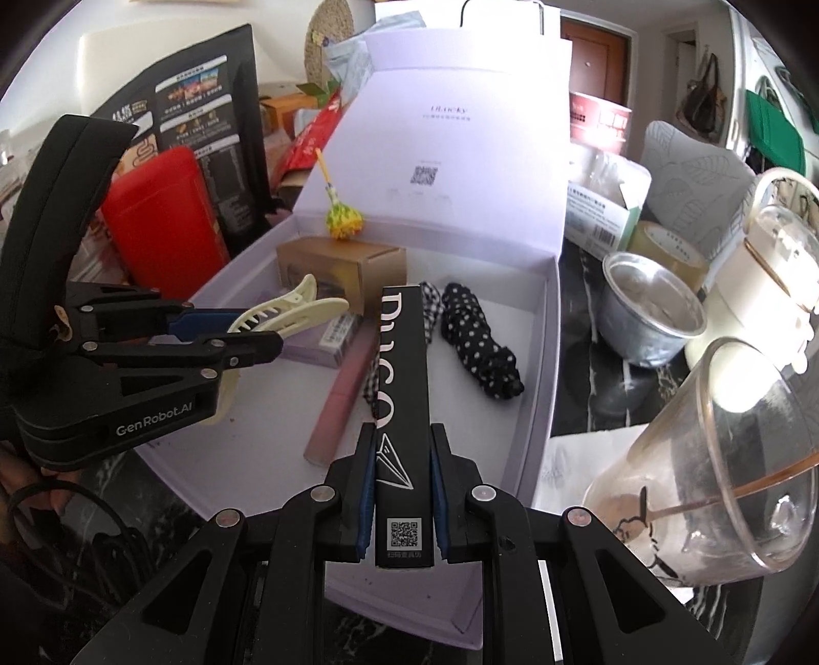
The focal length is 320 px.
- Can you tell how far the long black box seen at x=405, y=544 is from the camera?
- 7.9 centimetres
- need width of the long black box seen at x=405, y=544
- 1.7 centimetres
